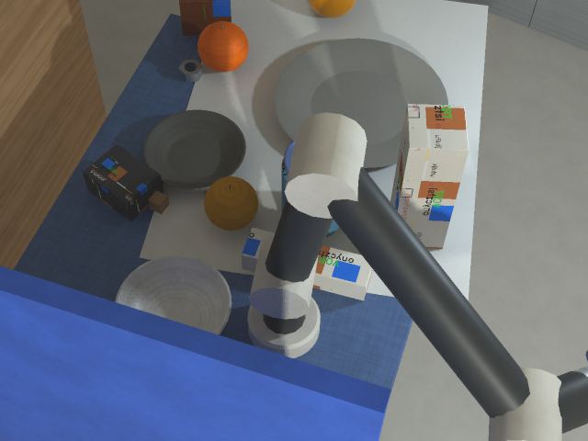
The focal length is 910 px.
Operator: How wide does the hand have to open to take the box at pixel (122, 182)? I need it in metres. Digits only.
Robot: 0.09
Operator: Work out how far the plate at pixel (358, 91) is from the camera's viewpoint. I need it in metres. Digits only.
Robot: 1.40
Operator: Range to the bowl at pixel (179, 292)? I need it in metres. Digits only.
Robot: 1.19
